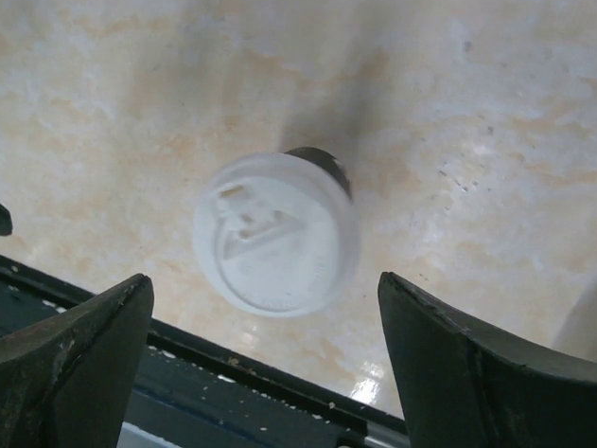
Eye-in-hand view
Input: Can I get the width of the white sip lid located at (274,229), in millimeters?
Output: 85
Input: So how far away from us is the white sip lid located at (274,229) in this picture, in millimeters?
Output: 201
